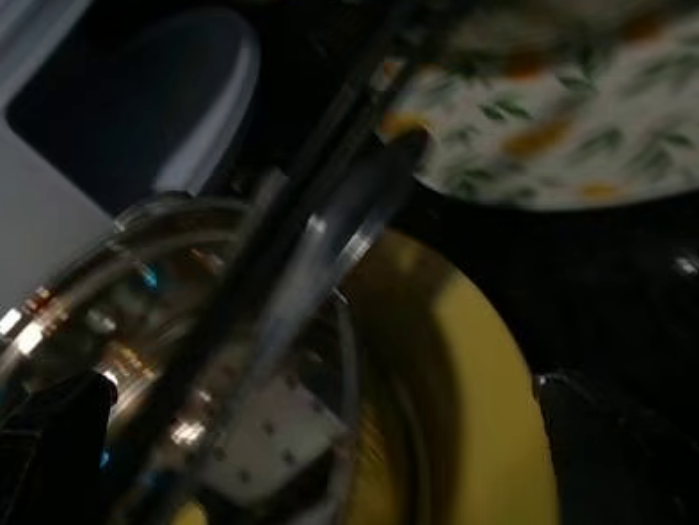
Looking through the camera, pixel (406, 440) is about 17 centimetres away.
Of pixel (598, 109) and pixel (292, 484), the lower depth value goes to pixel (292, 484).
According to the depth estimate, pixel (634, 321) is 18 centimetres from the camera.
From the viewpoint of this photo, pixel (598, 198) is 20 centimetres away.
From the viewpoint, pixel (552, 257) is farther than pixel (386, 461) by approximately 4 centimetres.
